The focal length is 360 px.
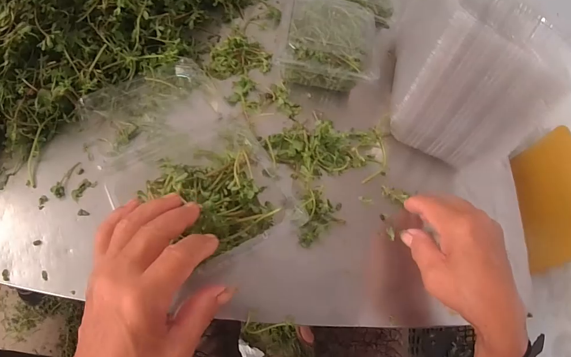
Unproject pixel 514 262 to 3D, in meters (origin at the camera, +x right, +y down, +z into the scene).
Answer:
(0.257, 0.087, 0.330)

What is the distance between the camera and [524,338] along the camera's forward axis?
0.693 ft

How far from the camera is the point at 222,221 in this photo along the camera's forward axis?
26.2 cm

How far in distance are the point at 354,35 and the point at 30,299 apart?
3.007 feet

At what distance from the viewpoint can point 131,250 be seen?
0.196 meters

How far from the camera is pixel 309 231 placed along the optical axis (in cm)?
30.6

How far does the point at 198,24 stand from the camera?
0.413 meters

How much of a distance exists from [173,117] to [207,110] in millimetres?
35

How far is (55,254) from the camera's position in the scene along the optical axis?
0.259m

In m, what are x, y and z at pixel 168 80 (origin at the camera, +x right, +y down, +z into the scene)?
(-0.124, -0.107, 0.356)

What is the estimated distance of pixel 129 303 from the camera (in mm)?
169

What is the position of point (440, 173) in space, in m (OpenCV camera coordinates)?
(0.183, -0.009, 0.391)

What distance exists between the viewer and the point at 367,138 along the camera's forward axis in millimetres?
369

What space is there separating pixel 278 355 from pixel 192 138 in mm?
780

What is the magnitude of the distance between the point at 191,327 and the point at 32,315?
972 millimetres

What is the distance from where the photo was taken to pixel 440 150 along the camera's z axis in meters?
0.353

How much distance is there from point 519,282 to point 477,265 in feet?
0.538
